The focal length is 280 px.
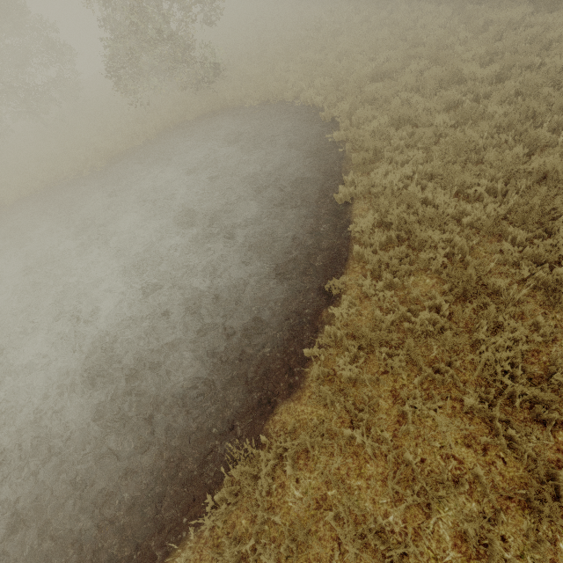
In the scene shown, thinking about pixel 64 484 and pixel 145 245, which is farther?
pixel 145 245

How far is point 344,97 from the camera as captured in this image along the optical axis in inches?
426

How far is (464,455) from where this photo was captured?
379 centimetres

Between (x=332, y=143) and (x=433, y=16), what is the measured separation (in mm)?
9936

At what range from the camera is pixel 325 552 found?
11.9 feet

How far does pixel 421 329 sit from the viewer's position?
472 cm

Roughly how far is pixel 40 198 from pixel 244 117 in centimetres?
1135

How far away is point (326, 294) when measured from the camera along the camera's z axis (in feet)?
19.6

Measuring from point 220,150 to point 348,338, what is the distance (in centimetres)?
998

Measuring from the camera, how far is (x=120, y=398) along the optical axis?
19.6ft

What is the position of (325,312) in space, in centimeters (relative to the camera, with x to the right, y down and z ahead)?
(90, 63, 570)

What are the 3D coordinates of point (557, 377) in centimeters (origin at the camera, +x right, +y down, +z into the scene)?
(351, 123, 358)

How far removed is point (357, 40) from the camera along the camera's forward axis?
1305 cm

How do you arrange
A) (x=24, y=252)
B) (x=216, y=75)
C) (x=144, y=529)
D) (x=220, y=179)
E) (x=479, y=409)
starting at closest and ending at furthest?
(x=479, y=409)
(x=144, y=529)
(x=220, y=179)
(x=24, y=252)
(x=216, y=75)

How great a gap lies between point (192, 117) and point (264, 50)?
7.65 metres

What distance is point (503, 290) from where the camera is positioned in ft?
16.1

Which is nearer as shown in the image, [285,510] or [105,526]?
[285,510]

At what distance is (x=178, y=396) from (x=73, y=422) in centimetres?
250

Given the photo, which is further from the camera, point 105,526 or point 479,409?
point 105,526

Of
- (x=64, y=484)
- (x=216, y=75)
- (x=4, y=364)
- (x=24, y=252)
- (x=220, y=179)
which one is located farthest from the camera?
(x=216, y=75)

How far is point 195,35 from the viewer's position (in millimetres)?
27047
